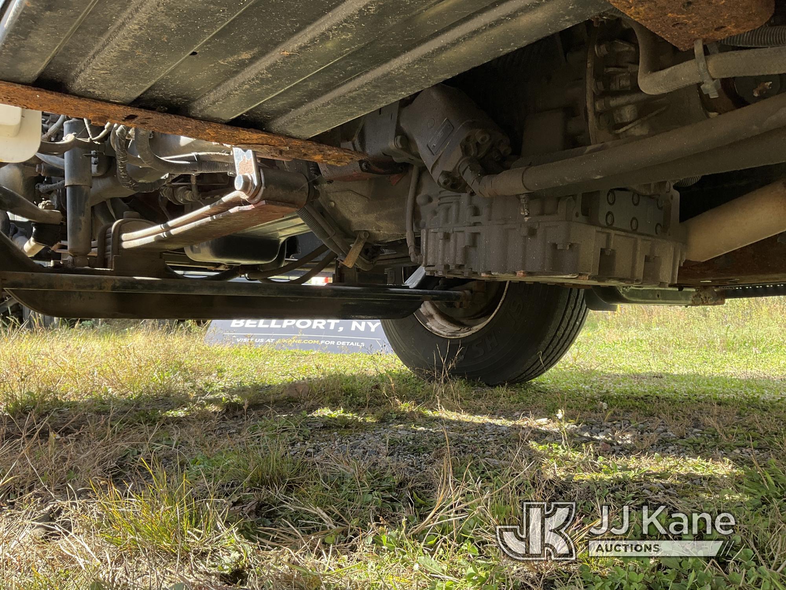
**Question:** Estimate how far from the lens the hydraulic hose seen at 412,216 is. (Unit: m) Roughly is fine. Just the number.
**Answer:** 2.0

